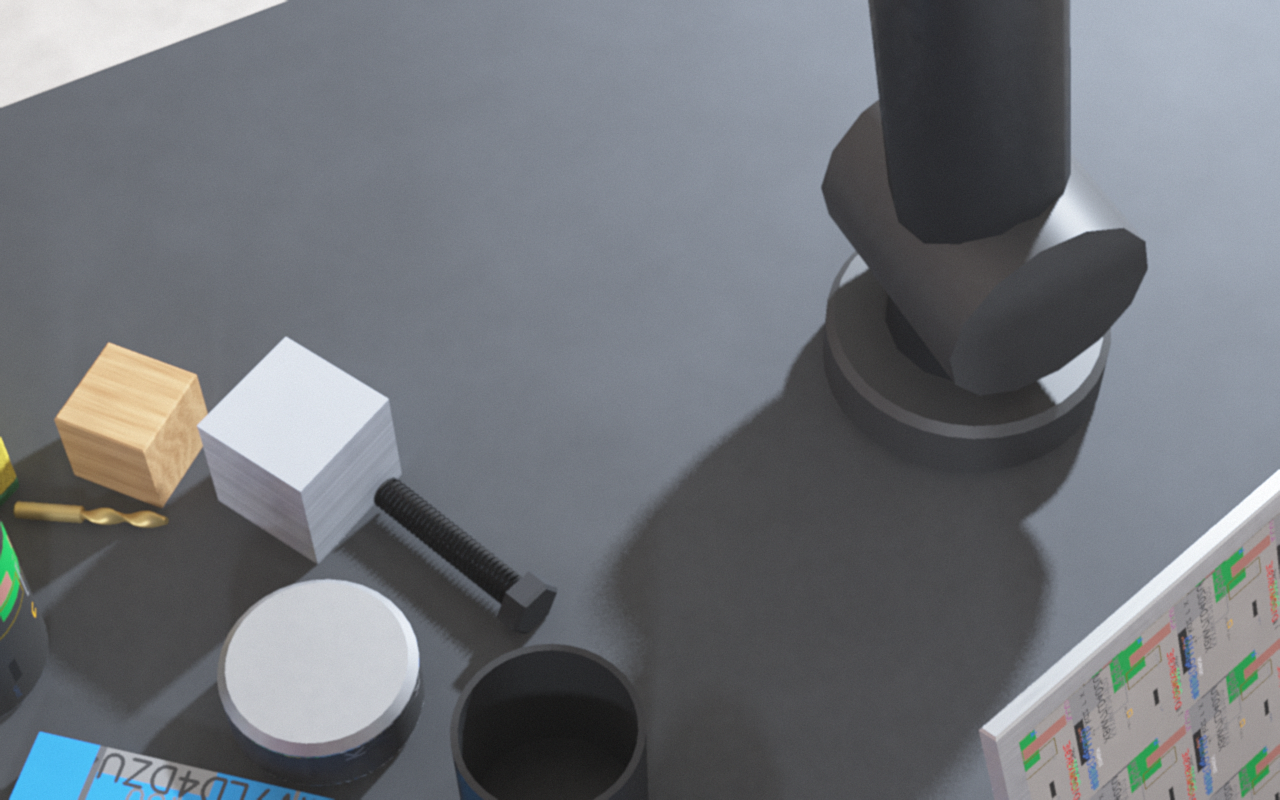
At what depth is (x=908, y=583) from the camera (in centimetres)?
108.3

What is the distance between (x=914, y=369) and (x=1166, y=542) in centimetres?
13.6

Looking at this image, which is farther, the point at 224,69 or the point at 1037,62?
the point at 224,69

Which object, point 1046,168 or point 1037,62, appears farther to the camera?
point 1046,168

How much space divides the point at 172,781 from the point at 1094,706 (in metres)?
0.40

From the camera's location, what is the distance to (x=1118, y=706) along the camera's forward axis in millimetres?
841

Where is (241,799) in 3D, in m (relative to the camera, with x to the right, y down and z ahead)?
(-0.165, 0.166, 1.011)

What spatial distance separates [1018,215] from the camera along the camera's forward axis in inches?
39.55

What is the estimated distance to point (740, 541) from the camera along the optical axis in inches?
43.19

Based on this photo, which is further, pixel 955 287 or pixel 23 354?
pixel 23 354

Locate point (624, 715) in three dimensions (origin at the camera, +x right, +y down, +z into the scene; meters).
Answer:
(-0.006, 0.128, 0.987)

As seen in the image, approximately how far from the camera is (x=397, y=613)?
3.412 ft

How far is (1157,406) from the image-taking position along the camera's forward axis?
1136mm

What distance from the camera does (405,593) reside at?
1084 millimetres

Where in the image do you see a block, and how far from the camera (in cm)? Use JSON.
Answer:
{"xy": [133, 424], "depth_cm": 108.4}

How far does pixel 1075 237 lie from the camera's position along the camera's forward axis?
1006 millimetres

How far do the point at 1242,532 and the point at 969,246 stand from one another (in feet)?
0.69

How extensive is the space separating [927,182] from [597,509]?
22.6 cm
